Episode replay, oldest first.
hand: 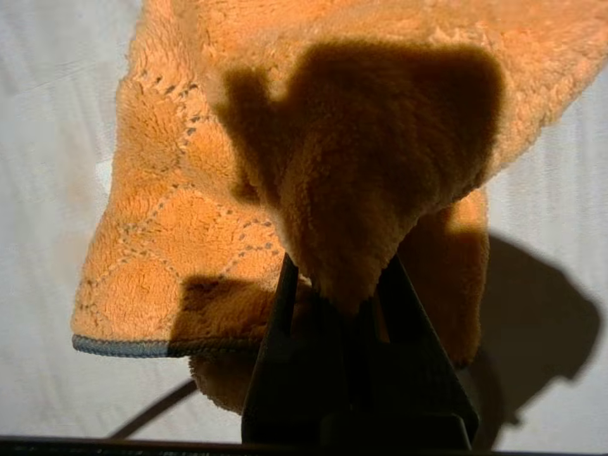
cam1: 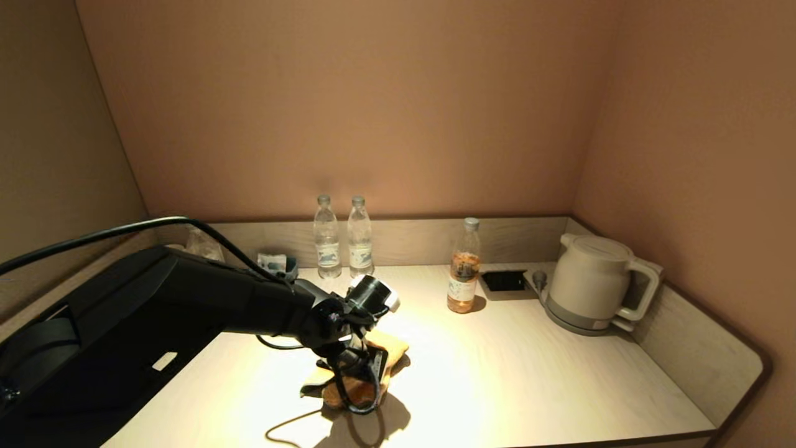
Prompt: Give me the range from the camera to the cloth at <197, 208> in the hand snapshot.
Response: ~0.154 metres.

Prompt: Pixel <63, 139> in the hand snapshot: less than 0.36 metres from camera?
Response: Yes.

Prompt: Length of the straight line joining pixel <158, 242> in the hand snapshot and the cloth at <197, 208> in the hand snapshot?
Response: ~0.019 metres.

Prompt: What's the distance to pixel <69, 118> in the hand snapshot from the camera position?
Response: ~0.163 metres.

